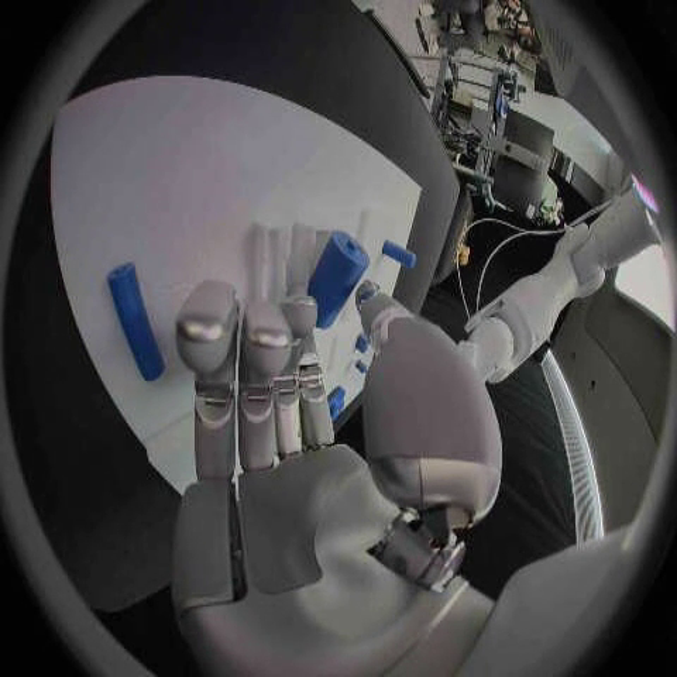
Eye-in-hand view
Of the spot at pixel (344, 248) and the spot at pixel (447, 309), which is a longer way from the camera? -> spot at pixel (447, 309)
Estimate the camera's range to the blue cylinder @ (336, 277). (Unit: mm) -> 135
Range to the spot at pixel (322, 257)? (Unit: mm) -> 137
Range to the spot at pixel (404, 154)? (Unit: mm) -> 184
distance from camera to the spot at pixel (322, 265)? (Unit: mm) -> 137
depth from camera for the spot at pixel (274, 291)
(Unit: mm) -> 137
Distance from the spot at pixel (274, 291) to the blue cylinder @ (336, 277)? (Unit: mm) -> 47
